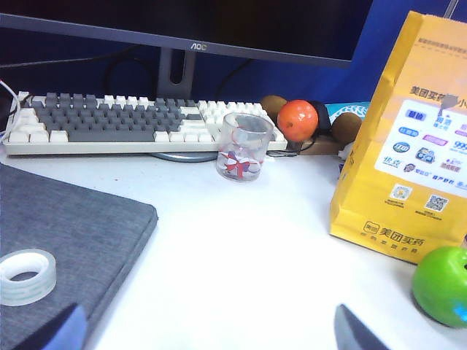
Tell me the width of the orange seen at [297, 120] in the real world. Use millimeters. Approximately 73 mm.
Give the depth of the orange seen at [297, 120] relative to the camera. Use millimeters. Approximately 614 mm.
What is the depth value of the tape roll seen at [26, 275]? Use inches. Approximately 10.9 in.
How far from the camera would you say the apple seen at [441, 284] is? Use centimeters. Approximately 33.9 cm.
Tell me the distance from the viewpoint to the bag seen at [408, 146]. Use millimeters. Approximately 367 mm.
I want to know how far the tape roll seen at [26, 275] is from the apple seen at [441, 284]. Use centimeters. Approximately 38.8 cm.
